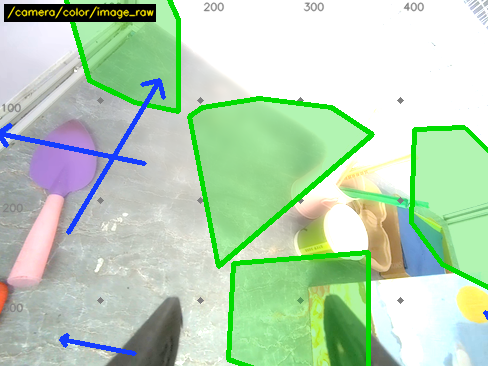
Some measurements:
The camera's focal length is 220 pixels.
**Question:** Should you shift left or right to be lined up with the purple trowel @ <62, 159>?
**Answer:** Left.

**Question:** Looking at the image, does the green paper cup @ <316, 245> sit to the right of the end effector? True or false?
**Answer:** True.

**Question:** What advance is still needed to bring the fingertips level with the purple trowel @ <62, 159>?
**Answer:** 9.1 inches.

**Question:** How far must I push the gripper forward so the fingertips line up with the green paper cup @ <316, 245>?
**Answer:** 9.1 inches.

